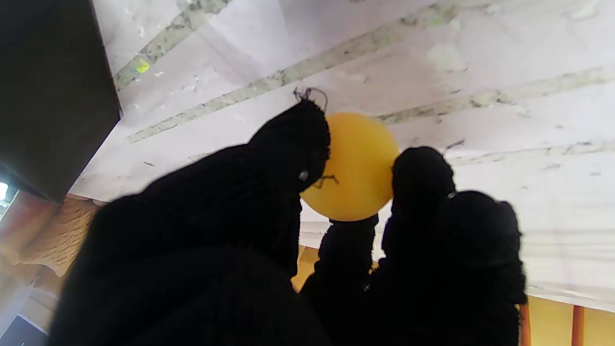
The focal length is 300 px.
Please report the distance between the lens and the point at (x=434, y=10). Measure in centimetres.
10.1 centimetres

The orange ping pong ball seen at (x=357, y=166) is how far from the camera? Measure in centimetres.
11.4 centimetres

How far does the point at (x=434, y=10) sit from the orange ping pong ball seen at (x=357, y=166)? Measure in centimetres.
5.9 centimetres

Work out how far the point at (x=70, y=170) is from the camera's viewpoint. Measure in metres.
0.186 metres

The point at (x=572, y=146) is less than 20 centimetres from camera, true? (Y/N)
Y

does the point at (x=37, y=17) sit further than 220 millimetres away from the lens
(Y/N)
N

